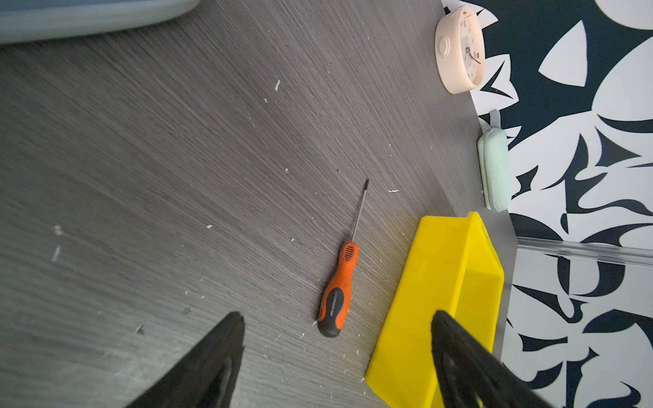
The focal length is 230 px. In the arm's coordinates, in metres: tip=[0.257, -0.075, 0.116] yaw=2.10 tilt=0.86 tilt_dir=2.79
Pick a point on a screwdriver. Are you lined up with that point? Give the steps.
Screwdriver: pixel (336, 298)
Going straight down, the gripper lands at: (235, 273)
Gap right in the picture ≈ 0.086 m
Gap up in the picture ≈ -0.033 m
Picture right, in the arm's axes = (cos(yaw), sin(yaw)) = (cos(2.10), sin(2.10)) = (-0.505, 0.863)
Picture up, in the arm's axes = (-sin(yaw), cos(yaw)) = (-0.863, -0.505)
Move = gap right · picture right + gap up · picture up = 0.086 · (-0.505, 0.863) + (-0.033) · (-0.863, -0.505) = (-0.015, 0.091) m
New position = tip + move = (0.257, -0.075) + (-0.015, 0.091) = (0.242, 0.016) m
Length of the move = √((-0.015)² + 0.091²) = 0.092 m
Lined up (within 0.02 m)? 0.092 ≥ 0.02, so no
